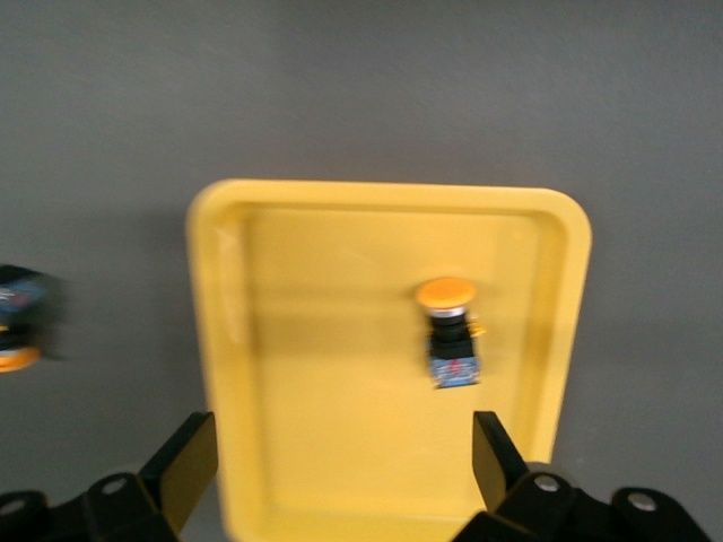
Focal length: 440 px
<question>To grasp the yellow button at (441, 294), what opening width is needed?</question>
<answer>4.1 centimetres</answer>
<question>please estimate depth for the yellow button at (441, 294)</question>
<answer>30.5 centimetres</answer>
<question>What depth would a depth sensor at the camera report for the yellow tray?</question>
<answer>38.1 centimetres</answer>
